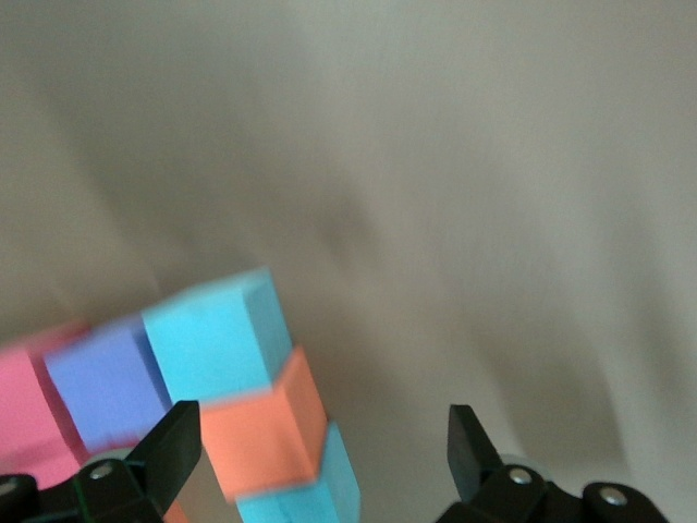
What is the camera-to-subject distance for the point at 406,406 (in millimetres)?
297

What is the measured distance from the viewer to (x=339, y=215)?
27.5 cm

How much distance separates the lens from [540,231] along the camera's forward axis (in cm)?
26.8

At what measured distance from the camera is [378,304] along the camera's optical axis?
0.285m

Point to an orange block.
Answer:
[261, 430]

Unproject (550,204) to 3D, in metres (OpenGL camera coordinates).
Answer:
(0.125, 0.039, -0.264)

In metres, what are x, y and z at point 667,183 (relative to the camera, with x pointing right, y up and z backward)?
(0.194, 0.051, -0.258)

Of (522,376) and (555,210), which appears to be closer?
(555,210)

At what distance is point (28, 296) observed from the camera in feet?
0.983

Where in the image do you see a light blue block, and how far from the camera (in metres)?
[218, 338], 0.234 metres

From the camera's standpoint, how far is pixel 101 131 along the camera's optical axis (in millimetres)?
274

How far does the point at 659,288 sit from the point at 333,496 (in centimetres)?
24.4

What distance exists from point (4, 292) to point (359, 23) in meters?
0.306

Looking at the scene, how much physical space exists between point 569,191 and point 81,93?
0.318 m

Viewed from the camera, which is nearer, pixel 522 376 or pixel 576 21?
pixel 576 21

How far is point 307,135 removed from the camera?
267 millimetres

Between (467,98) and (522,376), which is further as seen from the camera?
(522,376)

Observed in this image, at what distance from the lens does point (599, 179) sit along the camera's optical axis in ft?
0.852

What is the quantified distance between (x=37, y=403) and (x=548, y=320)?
31.9cm
